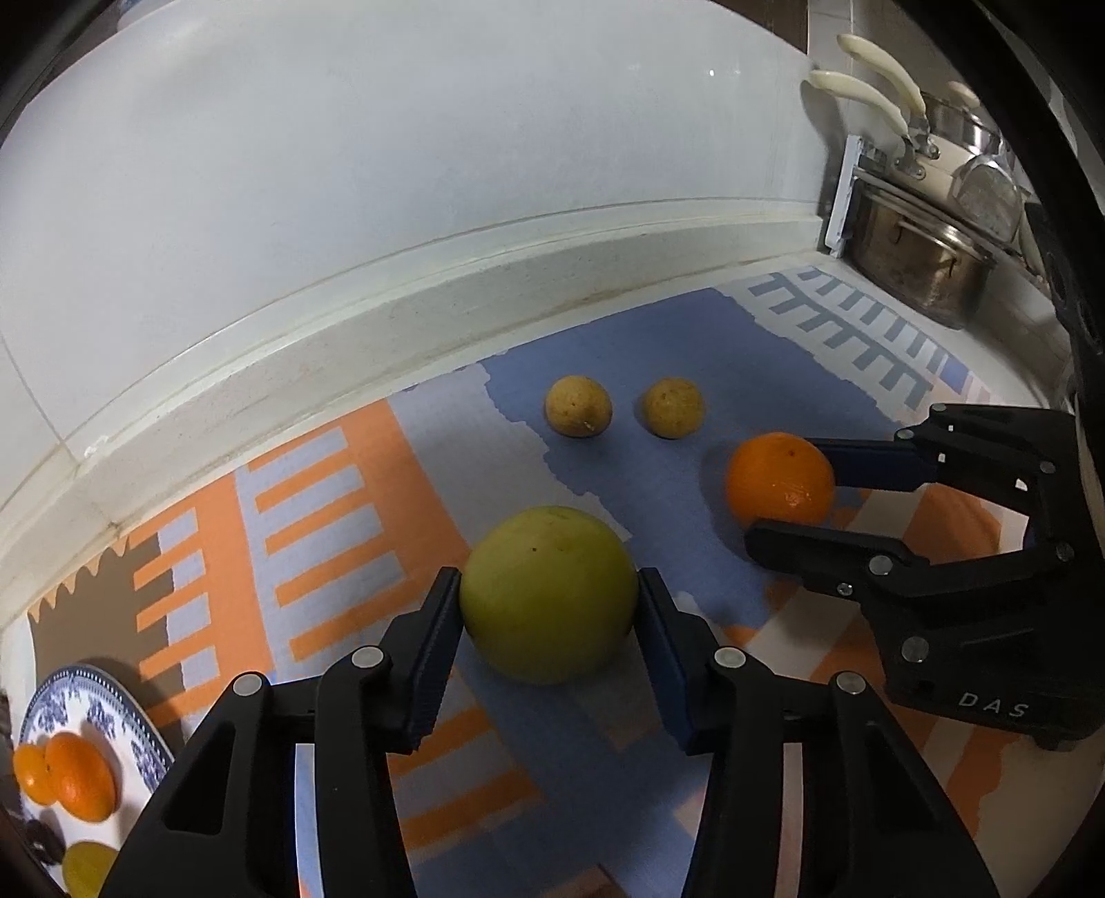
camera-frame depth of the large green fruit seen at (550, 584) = 93 millimeters
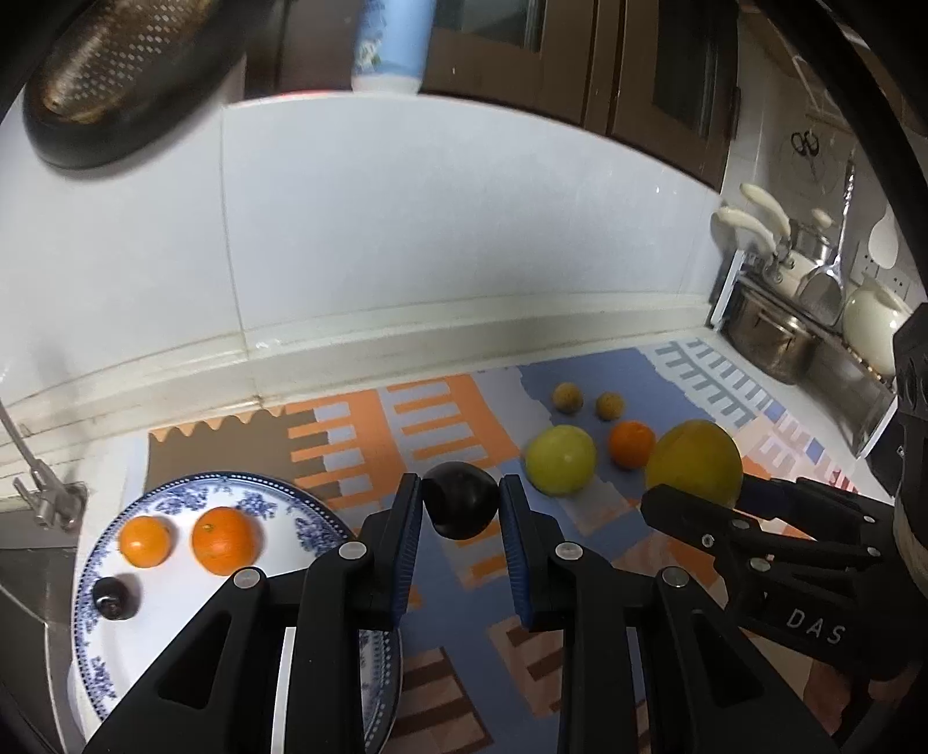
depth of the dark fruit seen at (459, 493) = 109 millimeters
